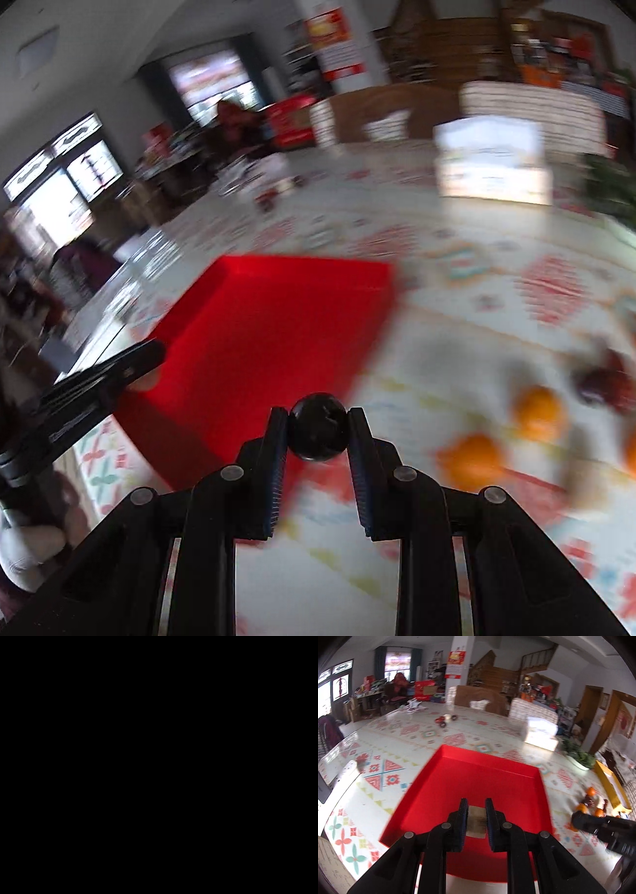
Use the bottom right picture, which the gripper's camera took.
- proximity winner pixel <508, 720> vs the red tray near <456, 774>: red tray near <456, 774>
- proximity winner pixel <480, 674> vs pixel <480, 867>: pixel <480, 867>
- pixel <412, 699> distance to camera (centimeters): 62.3
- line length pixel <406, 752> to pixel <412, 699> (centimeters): 56.6
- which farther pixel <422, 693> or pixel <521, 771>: pixel <422, 693>
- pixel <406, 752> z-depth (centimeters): 27.8
